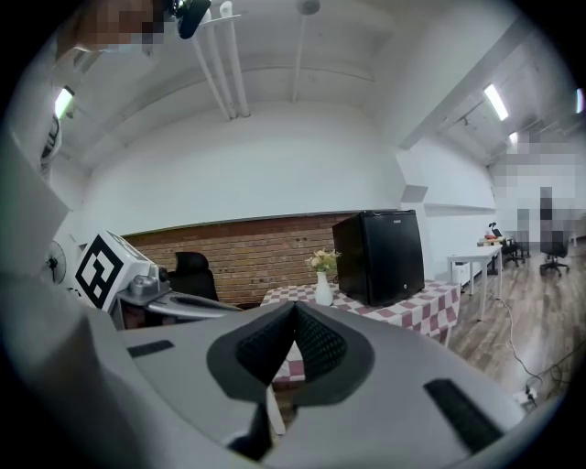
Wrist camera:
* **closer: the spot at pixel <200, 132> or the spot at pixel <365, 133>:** The spot at pixel <200, 132>.
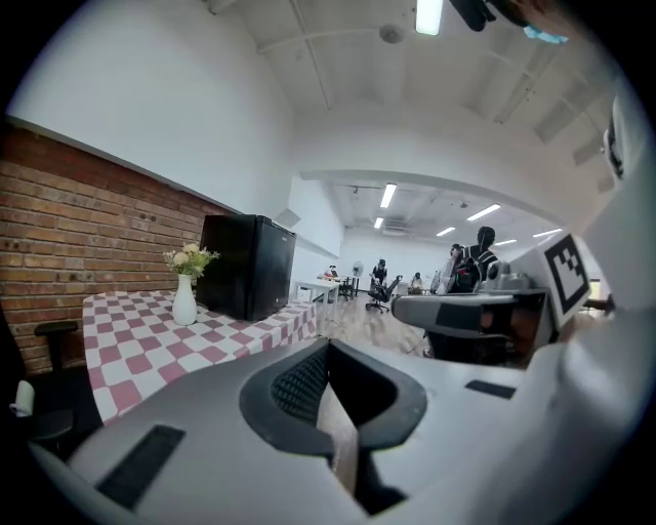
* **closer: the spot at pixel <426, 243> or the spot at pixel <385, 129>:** The spot at pixel <385, 129>.
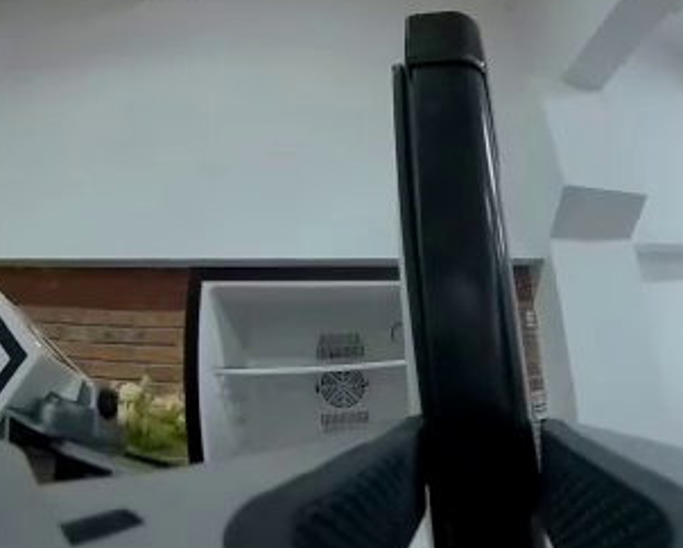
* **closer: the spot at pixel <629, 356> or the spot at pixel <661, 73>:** The spot at pixel <629, 356>.
